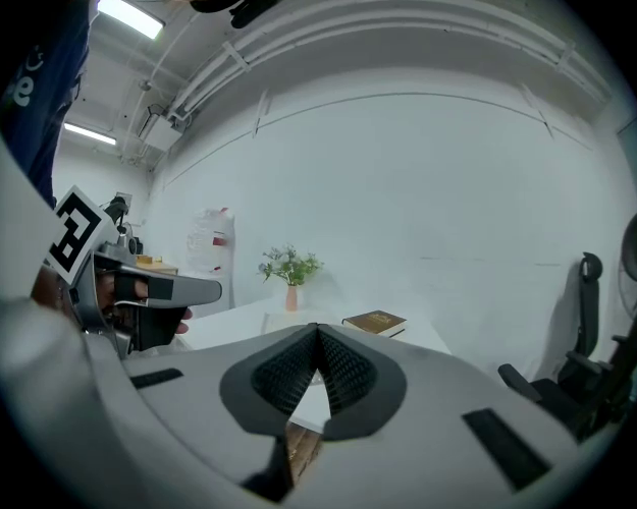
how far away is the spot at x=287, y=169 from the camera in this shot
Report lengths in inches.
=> It's about 38.8 inches away.
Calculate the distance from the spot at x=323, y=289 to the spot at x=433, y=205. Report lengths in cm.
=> About 73.6 centimetres apart.
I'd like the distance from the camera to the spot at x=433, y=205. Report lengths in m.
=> The camera is 0.648 metres from the spot at x=433, y=205.
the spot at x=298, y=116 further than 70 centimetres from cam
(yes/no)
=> Yes
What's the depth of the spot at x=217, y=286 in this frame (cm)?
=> Depth: 14.9 centimetres.
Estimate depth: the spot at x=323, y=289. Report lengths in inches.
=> I'd estimate 33.6 inches.
